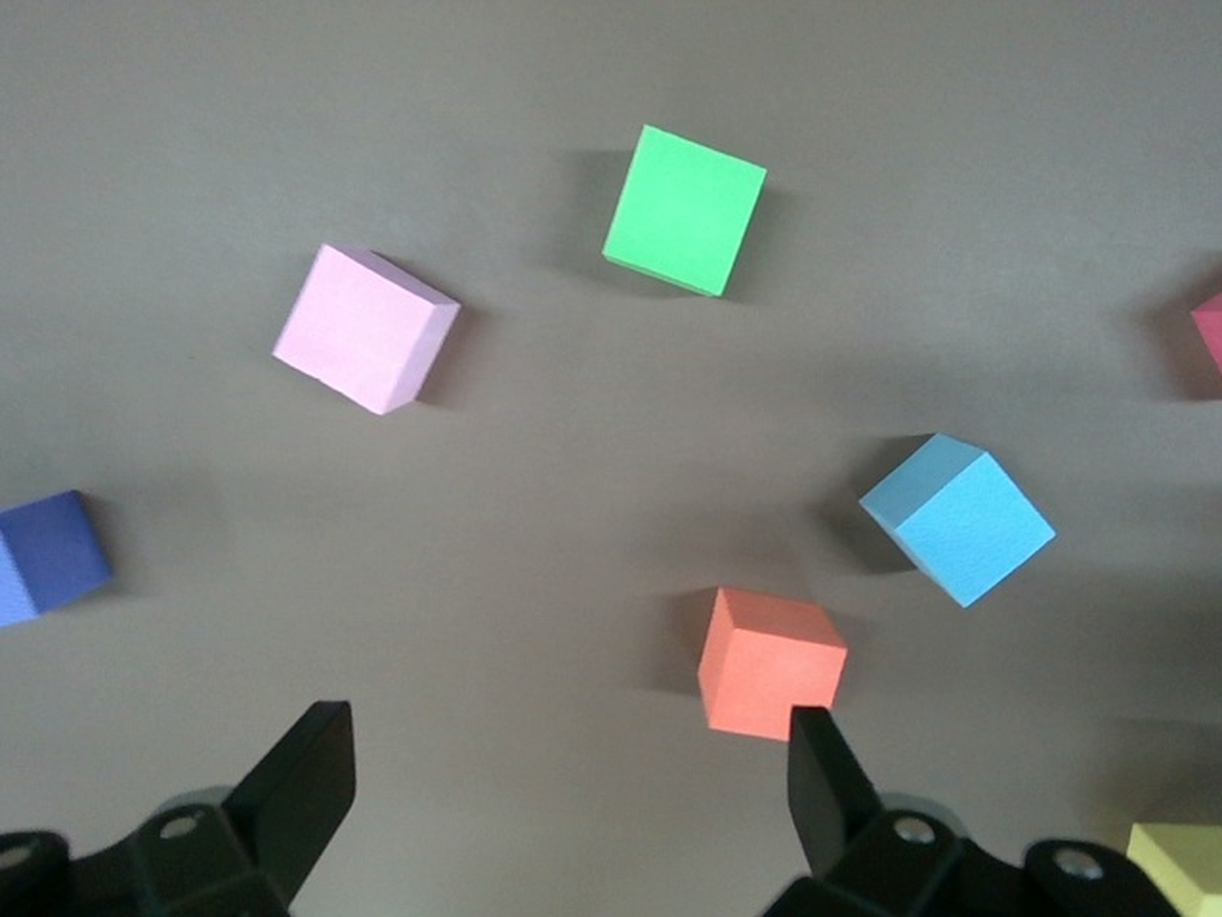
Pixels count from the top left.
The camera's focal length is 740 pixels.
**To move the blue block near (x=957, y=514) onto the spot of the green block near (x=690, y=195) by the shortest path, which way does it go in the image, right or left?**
left

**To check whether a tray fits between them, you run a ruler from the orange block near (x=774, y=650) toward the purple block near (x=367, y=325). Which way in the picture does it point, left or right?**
left

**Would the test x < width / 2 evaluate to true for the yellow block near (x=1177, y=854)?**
no

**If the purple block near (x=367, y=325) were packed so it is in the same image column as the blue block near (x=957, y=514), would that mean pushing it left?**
no

